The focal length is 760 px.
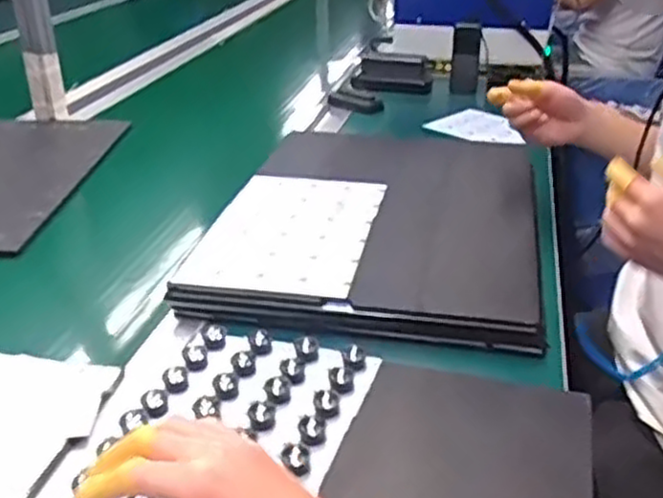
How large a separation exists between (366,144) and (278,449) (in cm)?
55.2

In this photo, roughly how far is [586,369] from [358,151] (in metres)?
0.411

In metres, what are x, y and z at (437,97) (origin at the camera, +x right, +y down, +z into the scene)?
(0.214, -0.306, 1.518)

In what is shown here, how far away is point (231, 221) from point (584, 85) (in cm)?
177.4

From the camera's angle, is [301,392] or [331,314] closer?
[301,392]

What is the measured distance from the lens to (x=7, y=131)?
49.29 inches

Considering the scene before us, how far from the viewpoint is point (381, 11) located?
1624 millimetres

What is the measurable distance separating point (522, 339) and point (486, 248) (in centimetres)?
18.9

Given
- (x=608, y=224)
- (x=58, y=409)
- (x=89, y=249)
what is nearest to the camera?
(x=58, y=409)

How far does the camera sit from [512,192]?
0.963 metres

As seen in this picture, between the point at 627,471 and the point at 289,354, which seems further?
the point at 627,471

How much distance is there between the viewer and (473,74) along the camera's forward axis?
1.445m

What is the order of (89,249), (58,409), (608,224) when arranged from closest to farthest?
(58,409)
(608,224)
(89,249)

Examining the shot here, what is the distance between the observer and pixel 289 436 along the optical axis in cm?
59.2

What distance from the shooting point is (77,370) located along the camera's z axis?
0.674 metres

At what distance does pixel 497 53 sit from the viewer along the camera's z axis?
1.525m

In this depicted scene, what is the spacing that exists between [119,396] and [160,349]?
3.12 inches

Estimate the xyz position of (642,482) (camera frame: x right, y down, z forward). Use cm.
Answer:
(33.5, 25.1, 80.2)

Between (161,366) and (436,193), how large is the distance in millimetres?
436

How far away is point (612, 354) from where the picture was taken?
91.9cm

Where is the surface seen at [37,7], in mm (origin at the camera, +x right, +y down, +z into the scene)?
(-468, -385, 1223)

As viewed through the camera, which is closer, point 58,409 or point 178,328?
point 58,409

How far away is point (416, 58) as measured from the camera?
153.9 centimetres
